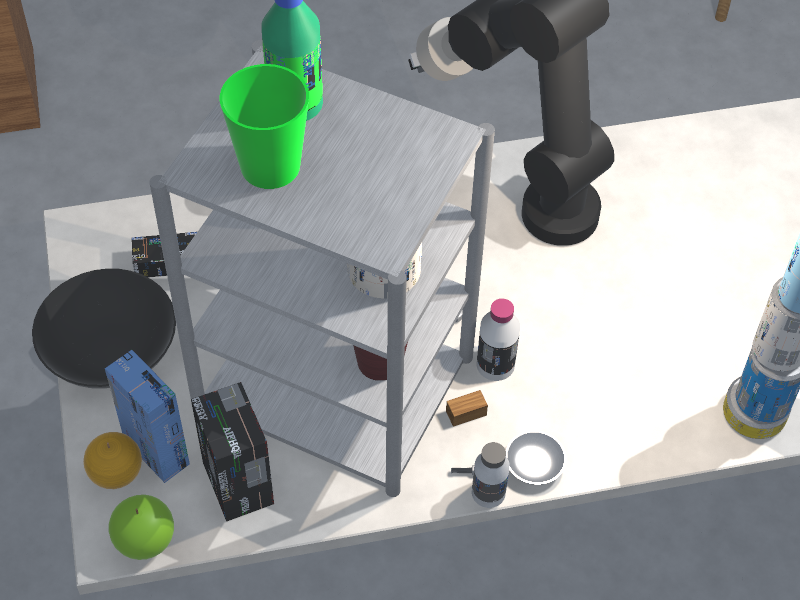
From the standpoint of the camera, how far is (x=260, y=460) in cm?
182.6

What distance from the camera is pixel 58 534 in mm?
2839

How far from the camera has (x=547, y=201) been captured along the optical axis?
2141 mm

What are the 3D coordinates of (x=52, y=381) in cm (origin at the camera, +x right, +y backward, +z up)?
(-69.5, -303.2, -16.3)

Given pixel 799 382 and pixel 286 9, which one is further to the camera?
pixel 799 382

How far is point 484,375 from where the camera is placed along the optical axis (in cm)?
203.8

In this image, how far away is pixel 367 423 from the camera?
6.514ft

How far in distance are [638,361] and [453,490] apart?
32.4cm

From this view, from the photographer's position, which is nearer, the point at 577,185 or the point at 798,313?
the point at 798,313

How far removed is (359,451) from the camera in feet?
6.434

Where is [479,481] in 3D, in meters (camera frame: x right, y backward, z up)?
(0.099, -1.885, -0.226)

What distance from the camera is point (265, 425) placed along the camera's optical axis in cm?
198.2

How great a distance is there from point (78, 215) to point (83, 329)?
205mm

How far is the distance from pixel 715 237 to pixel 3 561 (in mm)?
1459

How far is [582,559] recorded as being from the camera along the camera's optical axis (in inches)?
111.19

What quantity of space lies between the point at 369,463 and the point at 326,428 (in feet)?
0.251

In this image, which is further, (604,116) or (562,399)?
(604,116)
